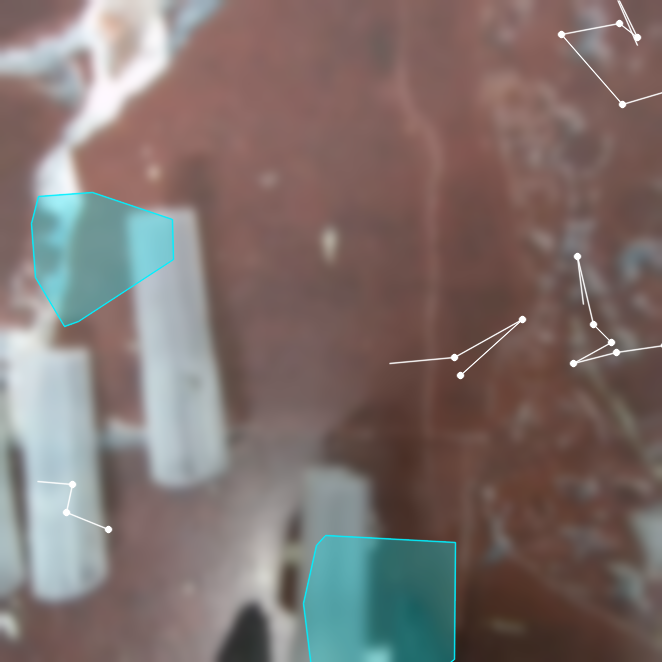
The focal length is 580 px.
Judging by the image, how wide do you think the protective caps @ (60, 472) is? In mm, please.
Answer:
about 13 millimeters
